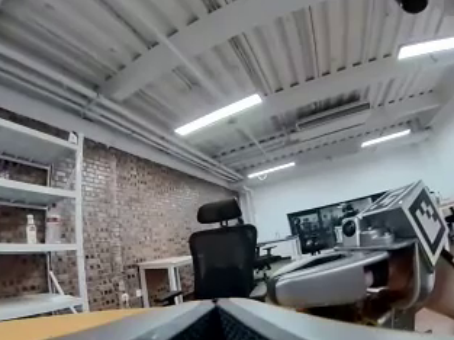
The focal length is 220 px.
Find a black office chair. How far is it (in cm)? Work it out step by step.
Location: (224, 249)
Edges: (190, 250), (256, 247)
Apparent size = √((256 - 190)² + (250 - 247)²) = 66 px
Real size ≈ 48.1 cm
Depth = focal length × real size / apparent size = 220 × 48.1 / 66 = 160.3 cm
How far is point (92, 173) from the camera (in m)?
2.50
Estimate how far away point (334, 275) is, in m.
0.15
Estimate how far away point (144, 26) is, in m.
1.82
